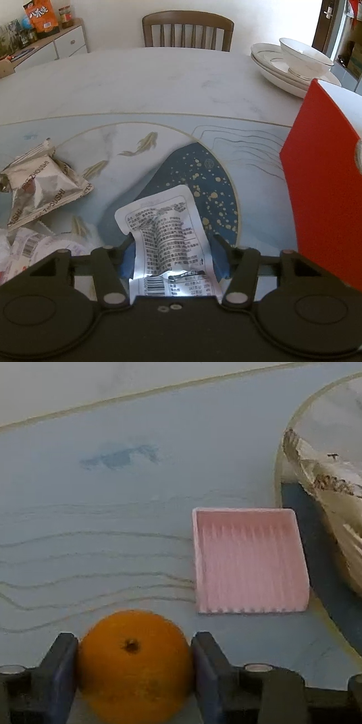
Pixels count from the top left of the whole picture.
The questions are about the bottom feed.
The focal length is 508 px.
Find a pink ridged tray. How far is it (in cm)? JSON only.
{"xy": [249, 570], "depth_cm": 19.2}
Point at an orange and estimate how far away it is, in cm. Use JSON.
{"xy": [134, 668], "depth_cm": 12.4}
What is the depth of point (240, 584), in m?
0.19
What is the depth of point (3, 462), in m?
0.23
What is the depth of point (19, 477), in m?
0.23
